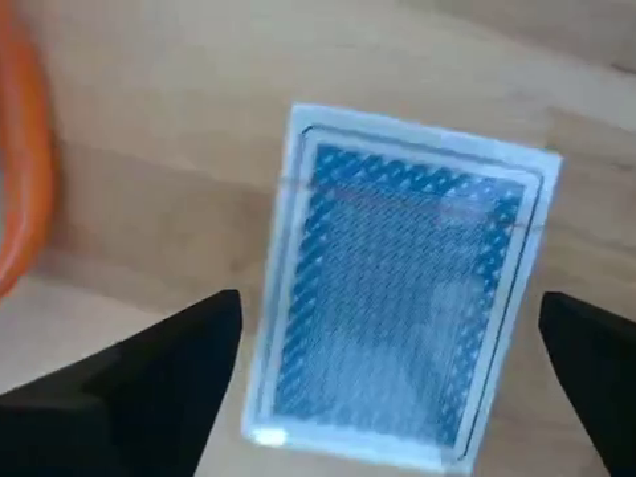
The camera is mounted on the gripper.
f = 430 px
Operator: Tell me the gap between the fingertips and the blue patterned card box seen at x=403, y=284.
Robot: 1.8 centimetres.
